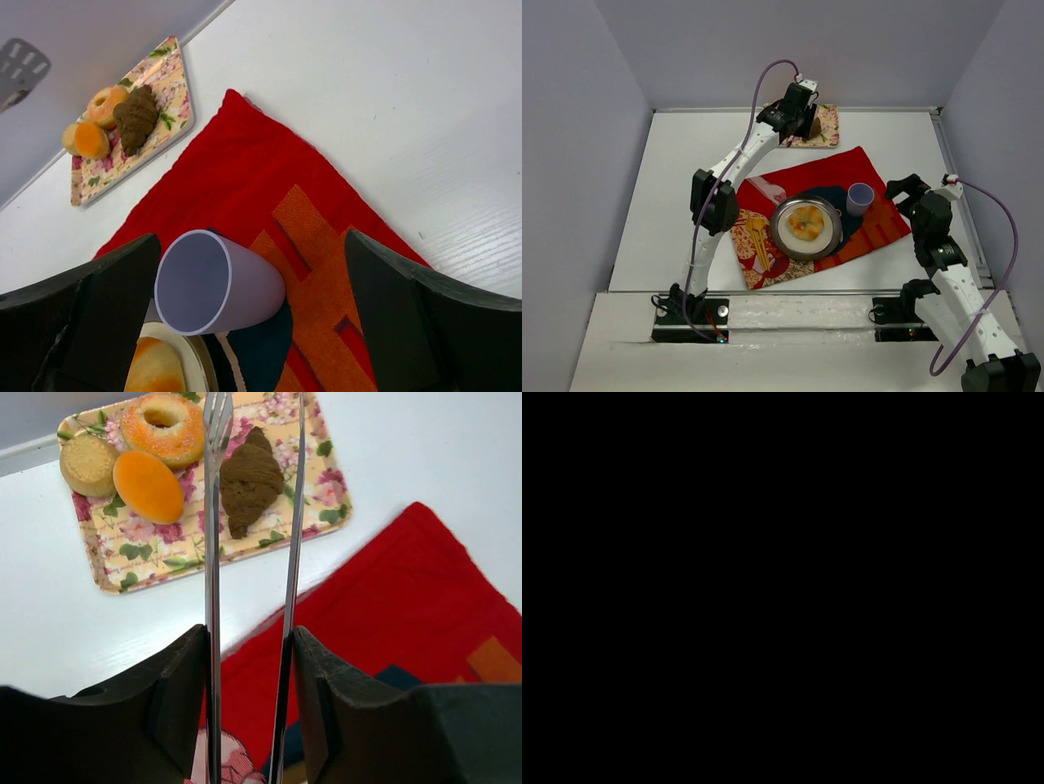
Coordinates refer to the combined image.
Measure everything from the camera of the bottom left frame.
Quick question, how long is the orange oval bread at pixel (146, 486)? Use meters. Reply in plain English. It's about 0.082 meters long.
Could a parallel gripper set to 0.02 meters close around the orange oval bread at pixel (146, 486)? no
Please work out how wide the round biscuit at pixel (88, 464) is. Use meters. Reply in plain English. I'd say 0.054 meters.
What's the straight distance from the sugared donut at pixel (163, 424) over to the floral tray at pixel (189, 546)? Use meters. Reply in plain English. The distance is about 0.133 meters.
